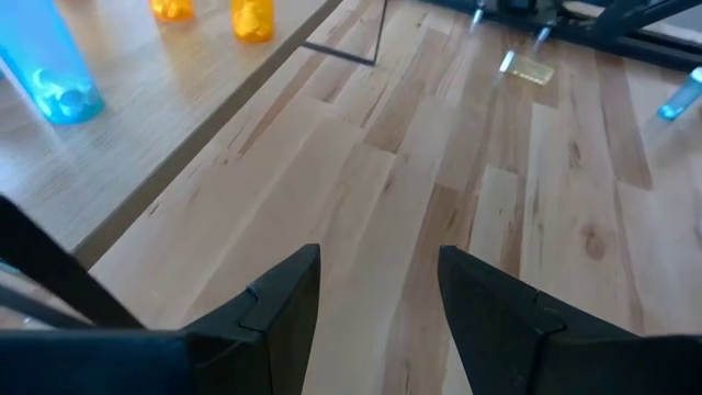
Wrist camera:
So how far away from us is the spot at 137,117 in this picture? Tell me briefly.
About 15.3 centimetres from the camera.
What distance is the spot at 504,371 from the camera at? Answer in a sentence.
That's 7.1 centimetres.
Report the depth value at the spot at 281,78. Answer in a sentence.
That's 42.8 centimetres.
